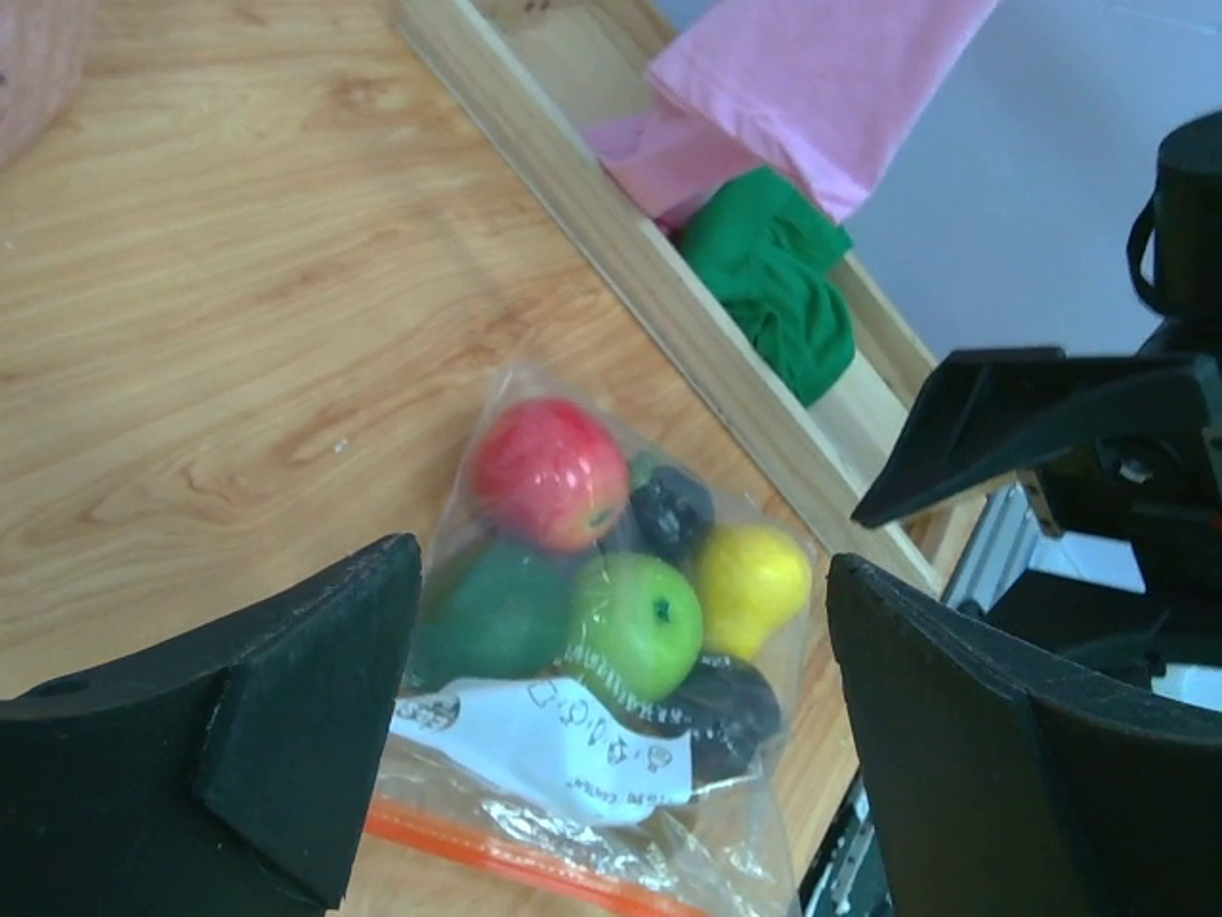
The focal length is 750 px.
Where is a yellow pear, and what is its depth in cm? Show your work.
Pixel: (753, 572)
Edge pixels: (753, 524), (753, 656)
Span in the image = 656 − 524 = 132 px
True span ≈ 7.5 cm
Distance = focal length × true span ÷ span in the image = 750 × 7.5 ÷ 132 = 42.6 cm
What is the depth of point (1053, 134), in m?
0.632
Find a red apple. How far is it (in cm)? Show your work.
Pixel: (548, 469)
Edge pixels: (490, 428), (615, 522)
Span in the image = √((615 − 490)² + (522 − 428)²) = 156 px
True span ≈ 8.0 cm
Distance = focal length × true span ÷ span in the image = 750 × 8.0 ÷ 156 = 38.5 cm
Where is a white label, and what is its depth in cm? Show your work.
Pixel: (541, 740)
Edge pixels: (443, 690), (683, 804)
Span in the image = √((683 − 443)² + (804 − 690)²) = 266 px
True span ≈ 10.9 cm
Distance = focal length × true span ÷ span in the image = 750 × 10.9 ÷ 266 = 30.7 cm
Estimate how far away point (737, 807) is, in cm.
35.2
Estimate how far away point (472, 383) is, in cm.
44.2
